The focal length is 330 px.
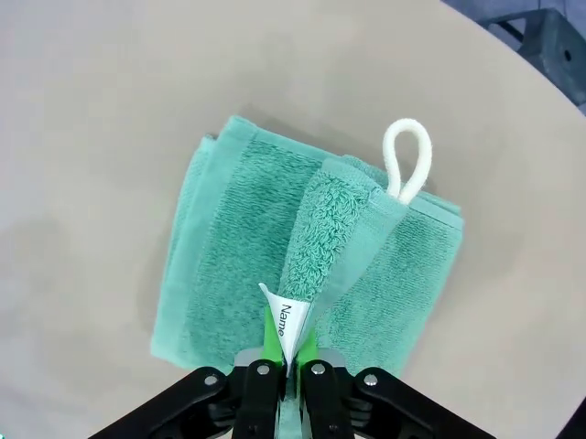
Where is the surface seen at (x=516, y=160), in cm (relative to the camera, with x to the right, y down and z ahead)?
(17.2, -5.1, 21.4)

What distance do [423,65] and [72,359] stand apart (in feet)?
1.175

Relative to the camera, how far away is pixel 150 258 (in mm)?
209

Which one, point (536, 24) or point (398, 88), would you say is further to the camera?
point (536, 24)

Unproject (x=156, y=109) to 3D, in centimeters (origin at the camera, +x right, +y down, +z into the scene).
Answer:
(-8.6, -7.3, 18.5)

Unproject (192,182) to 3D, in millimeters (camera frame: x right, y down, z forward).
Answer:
(-61, -26, 190)

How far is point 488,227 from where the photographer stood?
0.738ft

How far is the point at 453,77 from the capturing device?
195 mm

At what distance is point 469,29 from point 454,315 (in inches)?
8.74

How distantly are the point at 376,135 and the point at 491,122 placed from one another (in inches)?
3.69

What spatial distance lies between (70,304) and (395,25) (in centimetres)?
31.0

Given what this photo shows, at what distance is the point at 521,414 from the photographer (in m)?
0.299

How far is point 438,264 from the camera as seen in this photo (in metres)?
0.207

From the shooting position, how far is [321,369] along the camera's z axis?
0.098 meters

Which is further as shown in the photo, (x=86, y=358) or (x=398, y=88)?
(x=86, y=358)

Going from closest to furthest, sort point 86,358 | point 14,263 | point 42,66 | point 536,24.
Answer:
point 42,66, point 14,263, point 86,358, point 536,24

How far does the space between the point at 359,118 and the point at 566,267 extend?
0.838 feet

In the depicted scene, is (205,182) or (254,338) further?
(254,338)

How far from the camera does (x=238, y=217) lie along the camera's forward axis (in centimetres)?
19.4

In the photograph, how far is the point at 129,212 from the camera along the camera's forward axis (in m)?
0.200

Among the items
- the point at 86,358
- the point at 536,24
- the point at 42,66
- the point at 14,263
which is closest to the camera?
the point at 42,66

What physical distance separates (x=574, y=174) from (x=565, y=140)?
0.034 meters

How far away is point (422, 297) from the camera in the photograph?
212mm
